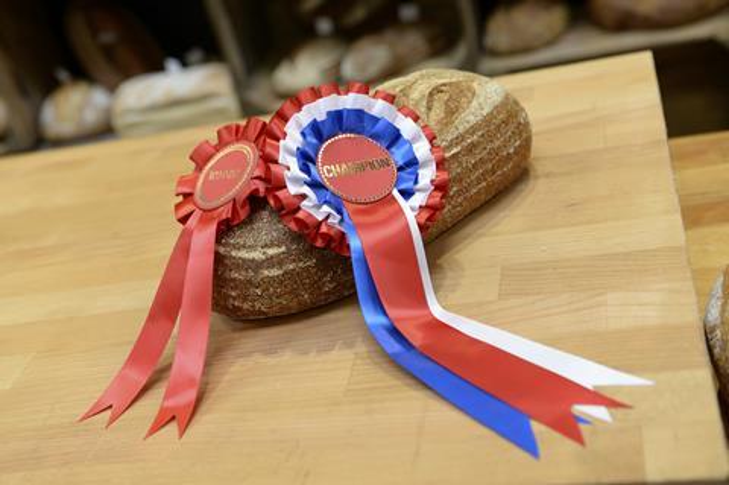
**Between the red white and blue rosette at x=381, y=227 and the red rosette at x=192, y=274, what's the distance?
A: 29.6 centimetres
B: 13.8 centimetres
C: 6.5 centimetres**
B: 13.8 centimetres

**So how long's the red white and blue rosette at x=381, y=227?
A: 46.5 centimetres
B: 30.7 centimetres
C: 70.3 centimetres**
B: 30.7 centimetres

